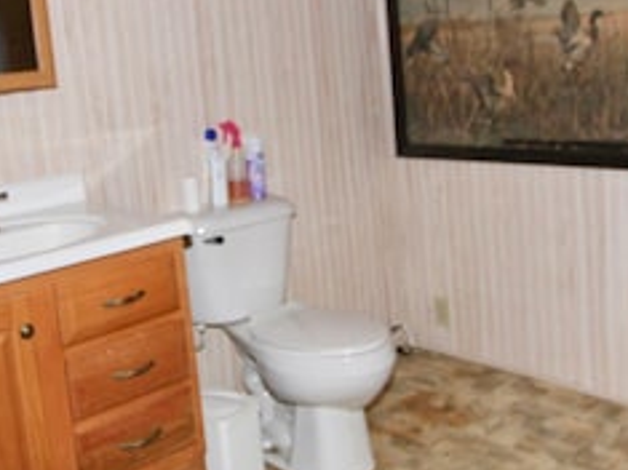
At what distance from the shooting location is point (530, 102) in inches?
113

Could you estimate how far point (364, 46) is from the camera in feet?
10.5

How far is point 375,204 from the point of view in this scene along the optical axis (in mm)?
3322

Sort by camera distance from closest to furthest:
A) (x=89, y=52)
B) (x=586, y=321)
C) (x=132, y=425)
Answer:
(x=132, y=425)
(x=89, y=52)
(x=586, y=321)

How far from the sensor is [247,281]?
8.34ft

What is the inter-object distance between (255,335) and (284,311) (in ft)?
0.65

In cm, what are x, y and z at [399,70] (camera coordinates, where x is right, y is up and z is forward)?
(31, 61, 323)

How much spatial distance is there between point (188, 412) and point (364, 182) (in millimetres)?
1411

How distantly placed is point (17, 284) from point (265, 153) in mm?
1313

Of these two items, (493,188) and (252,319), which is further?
(493,188)

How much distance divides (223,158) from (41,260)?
101 cm

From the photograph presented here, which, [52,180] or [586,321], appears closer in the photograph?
[52,180]

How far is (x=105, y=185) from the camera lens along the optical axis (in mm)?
2459

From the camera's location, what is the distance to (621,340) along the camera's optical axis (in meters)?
2.84

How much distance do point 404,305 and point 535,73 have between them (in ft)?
3.51

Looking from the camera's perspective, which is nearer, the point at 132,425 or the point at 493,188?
the point at 132,425

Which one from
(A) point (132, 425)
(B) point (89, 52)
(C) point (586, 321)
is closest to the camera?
(A) point (132, 425)

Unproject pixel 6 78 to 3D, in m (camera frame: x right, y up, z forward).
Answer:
(-0.81, 0.41, 2.18)

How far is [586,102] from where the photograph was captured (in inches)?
108

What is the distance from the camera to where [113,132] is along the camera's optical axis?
246 cm

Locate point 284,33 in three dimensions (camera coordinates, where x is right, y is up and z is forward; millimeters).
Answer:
(-109, 690, 2922)

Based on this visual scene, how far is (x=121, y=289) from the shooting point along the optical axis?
194 centimetres

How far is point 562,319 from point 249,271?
3.70 feet
